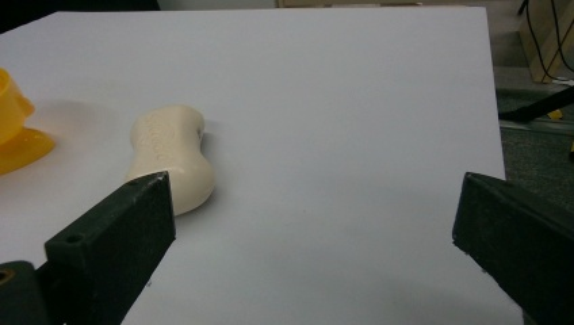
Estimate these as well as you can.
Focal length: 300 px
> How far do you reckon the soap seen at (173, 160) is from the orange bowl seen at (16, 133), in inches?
6 in
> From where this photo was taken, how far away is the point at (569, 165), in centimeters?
100 cm
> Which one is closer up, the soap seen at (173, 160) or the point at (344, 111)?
The soap seen at (173, 160)
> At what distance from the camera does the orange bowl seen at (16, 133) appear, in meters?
0.21 m
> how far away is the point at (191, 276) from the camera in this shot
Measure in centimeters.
14 cm
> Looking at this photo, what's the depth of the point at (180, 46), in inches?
15 in
